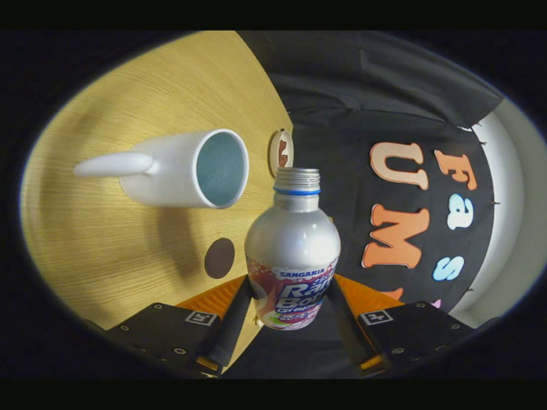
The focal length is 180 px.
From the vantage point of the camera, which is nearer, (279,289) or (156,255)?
(279,289)

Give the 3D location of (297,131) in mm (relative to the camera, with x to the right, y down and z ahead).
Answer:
(107, -397, 799)

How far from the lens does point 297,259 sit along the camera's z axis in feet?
0.318

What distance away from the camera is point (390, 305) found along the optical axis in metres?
0.076

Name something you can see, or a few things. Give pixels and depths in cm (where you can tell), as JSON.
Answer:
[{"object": "white mug", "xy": [183, 169], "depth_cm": 10.8}, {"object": "silver aluminium juice bottle", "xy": [292, 250], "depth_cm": 9.7}, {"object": "wooden table", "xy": [103, 250]}, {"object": "black cloth booth wall", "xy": [371, 91], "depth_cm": 57.7}, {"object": "round wooden coaster", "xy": [281, 152]}]

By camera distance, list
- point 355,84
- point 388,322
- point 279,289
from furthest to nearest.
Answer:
point 355,84
point 279,289
point 388,322

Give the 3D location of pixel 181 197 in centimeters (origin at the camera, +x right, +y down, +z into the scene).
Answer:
(-6.6, -0.6, 11.9)

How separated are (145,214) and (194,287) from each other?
5.86 inches

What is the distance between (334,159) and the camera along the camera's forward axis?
744mm

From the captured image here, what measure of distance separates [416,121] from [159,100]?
1.073m

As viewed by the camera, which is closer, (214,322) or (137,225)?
(214,322)

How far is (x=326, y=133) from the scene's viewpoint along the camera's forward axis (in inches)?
29.99

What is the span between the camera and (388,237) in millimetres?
658

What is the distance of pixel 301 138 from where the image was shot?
78.9 centimetres

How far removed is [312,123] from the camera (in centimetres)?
78.9

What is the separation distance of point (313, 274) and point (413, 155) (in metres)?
0.887

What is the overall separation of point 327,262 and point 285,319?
7.1 centimetres

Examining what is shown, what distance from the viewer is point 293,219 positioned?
4.08 inches
